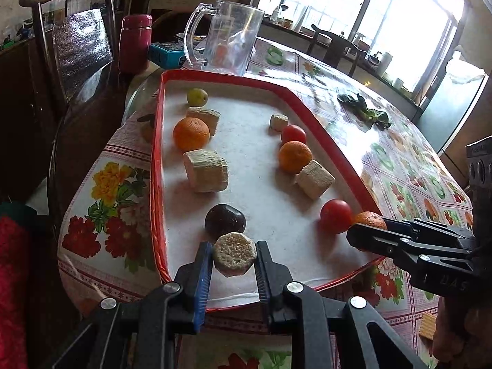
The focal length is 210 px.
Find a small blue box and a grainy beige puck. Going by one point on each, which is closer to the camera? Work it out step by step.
Small blue box: at (167, 55), depth ≈ 31.0 cm
Grainy beige puck: at (234, 253), depth ≈ 10.4 cm
Depths: 10.4 < 31.0
Answer: grainy beige puck
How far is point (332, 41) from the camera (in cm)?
111.7
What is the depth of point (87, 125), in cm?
23.6
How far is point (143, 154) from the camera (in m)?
0.19
